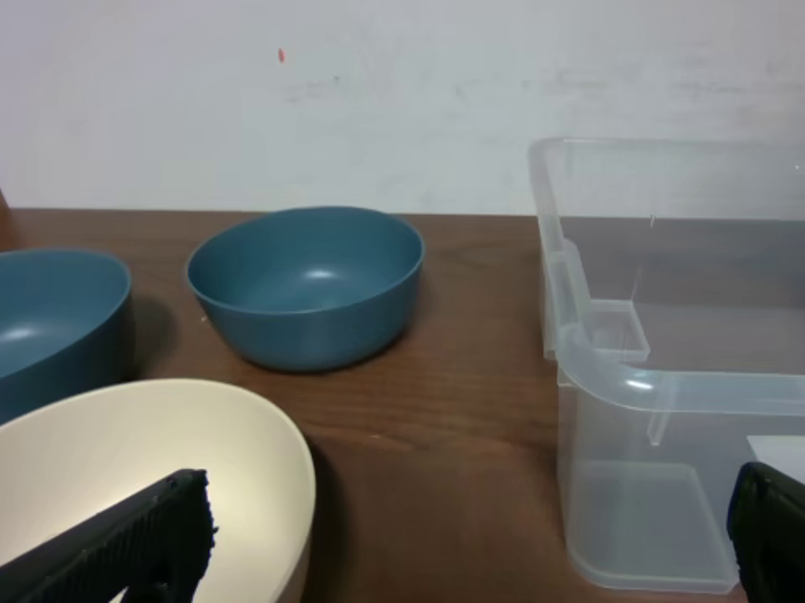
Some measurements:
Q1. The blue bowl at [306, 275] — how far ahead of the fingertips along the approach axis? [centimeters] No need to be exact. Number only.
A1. 36

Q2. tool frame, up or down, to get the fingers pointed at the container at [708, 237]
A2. down

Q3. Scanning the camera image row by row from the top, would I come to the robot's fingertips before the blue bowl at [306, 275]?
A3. no

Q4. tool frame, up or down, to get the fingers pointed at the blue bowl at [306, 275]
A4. down

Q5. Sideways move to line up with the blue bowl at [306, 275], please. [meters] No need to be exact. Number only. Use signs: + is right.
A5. -0.13

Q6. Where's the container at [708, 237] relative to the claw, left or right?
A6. right

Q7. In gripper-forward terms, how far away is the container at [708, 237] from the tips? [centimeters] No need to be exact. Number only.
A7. 32

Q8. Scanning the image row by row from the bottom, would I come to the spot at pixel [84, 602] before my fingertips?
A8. yes

